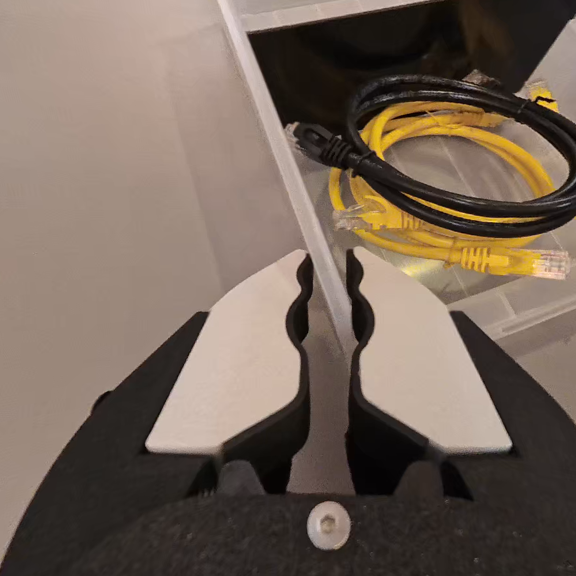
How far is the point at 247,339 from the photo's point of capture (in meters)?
0.088

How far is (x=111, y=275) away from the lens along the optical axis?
20.4 centimetres

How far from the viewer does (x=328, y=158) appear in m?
0.148

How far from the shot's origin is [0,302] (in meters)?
0.202

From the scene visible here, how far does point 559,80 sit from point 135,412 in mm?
292

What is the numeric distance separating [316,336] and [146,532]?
0.138 meters

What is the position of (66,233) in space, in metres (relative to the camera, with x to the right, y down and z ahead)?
(-0.118, -0.031, 0.214)

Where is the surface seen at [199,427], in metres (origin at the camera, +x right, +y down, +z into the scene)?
(-0.015, 0.026, 0.069)

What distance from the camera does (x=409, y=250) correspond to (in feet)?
0.511

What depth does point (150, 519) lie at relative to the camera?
0.054m

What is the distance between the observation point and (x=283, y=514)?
2.03 inches

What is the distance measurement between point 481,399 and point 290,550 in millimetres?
44

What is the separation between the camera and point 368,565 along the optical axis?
0.045 meters

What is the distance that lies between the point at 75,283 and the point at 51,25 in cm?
20.4

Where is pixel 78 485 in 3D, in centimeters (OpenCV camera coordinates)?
(-3.3, 3.2, 6.3)

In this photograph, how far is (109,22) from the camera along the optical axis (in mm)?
274
